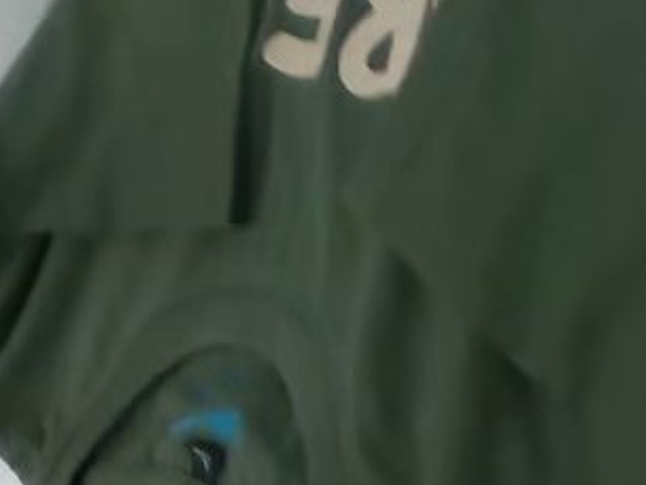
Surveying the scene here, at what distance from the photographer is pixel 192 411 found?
428 mm

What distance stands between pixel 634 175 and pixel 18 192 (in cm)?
31.3

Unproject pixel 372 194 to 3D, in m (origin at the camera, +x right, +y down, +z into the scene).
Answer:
(0.015, -0.014, 0.377)

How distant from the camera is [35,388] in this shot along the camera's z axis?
0.52 m

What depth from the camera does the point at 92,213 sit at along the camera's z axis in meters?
0.50

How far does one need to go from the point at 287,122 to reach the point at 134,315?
9.8 cm

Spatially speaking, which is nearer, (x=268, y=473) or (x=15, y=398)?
(x=268, y=473)

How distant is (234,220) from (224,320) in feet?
0.11

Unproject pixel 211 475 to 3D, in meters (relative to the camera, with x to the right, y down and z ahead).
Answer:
(-0.035, 0.073, 0.411)

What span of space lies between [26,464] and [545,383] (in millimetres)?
262

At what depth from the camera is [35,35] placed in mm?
572

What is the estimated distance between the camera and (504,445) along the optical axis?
0.32m

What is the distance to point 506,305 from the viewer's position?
32.5 centimetres

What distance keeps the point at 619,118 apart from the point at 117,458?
231 mm

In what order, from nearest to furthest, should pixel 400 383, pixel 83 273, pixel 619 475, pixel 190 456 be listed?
1. pixel 619 475
2. pixel 400 383
3. pixel 190 456
4. pixel 83 273

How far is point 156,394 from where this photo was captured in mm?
449

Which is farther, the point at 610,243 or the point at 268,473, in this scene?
the point at 268,473

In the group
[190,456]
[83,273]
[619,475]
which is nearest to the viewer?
[619,475]

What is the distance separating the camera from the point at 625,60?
313mm

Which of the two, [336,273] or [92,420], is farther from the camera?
[92,420]

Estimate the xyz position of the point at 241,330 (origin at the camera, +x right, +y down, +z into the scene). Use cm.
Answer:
(-2.7, 2.9, 42.0)

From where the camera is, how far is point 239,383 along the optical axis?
0.41 meters

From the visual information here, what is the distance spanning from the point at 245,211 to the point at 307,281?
0.05 m
